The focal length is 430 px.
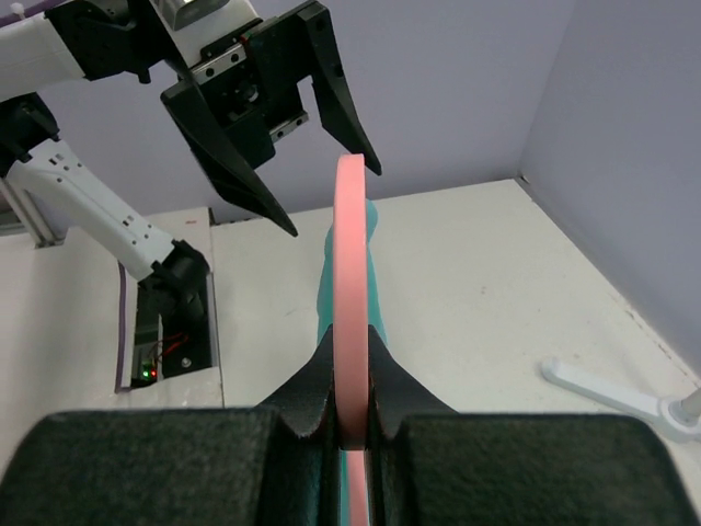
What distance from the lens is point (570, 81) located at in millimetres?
866

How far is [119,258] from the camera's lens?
56.8cm

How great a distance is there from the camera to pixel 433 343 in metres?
0.69

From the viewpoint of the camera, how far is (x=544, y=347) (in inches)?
27.21

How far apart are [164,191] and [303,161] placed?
28.4 centimetres

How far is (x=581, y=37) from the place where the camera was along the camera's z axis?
82.1 centimetres

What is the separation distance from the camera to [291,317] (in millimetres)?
720

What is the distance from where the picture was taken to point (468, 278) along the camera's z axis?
795 millimetres

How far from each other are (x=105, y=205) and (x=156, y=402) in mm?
276

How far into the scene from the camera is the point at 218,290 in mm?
756

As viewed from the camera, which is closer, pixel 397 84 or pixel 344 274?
pixel 344 274

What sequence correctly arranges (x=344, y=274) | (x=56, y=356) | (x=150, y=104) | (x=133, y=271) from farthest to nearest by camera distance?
(x=150, y=104) > (x=56, y=356) > (x=133, y=271) > (x=344, y=274)

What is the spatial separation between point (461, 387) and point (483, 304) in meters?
0.17

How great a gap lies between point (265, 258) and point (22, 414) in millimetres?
430

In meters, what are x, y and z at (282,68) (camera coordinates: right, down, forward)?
(-0.056, -0.145, 0.310)

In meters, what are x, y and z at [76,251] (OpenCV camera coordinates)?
(-0.535, -0.035, 0.806)

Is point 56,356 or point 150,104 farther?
point 150,104
